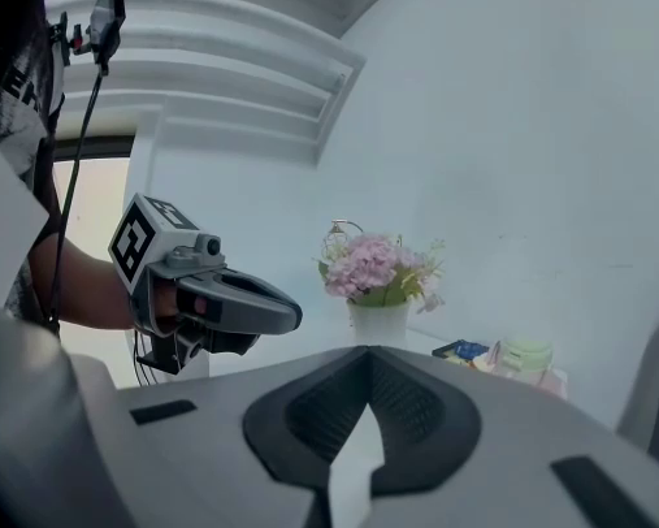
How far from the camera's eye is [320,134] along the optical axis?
1122 mm

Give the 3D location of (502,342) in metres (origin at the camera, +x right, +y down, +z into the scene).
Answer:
(0.215, 0.106, 0.183)

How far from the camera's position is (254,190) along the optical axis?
103.2 cm

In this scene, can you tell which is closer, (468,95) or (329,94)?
(468,95)

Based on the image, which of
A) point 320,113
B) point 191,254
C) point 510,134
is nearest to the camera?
point 191,254

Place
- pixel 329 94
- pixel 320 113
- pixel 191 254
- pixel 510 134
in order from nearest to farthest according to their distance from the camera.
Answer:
1. pixel 191 254
2. pixel 510 134
3. pixel 329 94
4. pixel 320 113

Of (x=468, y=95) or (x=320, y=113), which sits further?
(x=320, y=113)

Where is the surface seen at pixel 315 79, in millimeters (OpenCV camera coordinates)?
(-125, -1020, 858)

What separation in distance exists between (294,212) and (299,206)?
52mm

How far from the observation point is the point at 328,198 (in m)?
1.05

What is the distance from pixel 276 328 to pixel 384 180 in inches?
26.53

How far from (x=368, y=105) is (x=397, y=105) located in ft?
0.64

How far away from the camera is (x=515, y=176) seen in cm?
29.8

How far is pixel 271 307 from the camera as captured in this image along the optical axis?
0.545ft

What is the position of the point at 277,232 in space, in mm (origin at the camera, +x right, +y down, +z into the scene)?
(-297, -178, 1112)

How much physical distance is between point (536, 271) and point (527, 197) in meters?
0.17

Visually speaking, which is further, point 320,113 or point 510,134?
point 320,113

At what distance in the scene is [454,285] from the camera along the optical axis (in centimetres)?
47.0

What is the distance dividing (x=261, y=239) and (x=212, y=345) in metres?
0.93

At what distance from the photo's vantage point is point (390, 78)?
0.58m

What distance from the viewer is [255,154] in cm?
101.1

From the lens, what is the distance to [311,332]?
641 millimetres

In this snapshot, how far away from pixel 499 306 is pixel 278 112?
1.45 m
